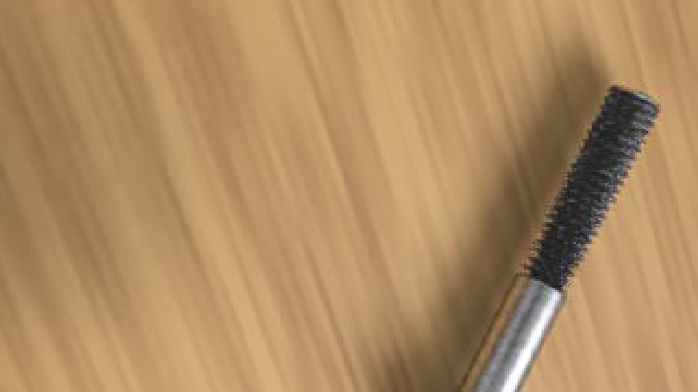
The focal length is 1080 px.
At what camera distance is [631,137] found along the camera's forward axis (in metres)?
0.143

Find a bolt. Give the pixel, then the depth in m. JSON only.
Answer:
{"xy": [535, 298], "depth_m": 0.142}

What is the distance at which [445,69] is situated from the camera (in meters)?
0.146

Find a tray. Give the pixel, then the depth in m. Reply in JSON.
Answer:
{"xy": [335, 215], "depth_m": 0.144}

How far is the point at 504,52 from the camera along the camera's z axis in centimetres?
14.8

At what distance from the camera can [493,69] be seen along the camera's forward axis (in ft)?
0.484
